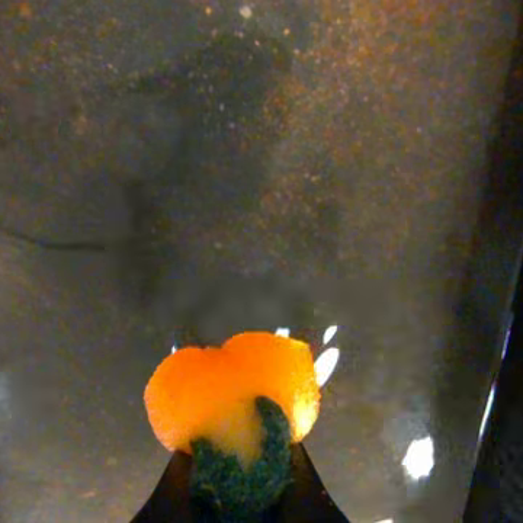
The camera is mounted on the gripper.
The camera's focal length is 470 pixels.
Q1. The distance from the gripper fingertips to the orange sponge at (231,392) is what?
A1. 14 millimetres away.

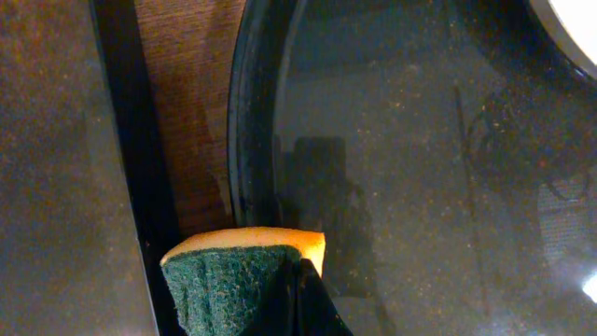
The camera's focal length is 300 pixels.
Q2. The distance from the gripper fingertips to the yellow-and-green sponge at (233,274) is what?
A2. 21 millimetres away.

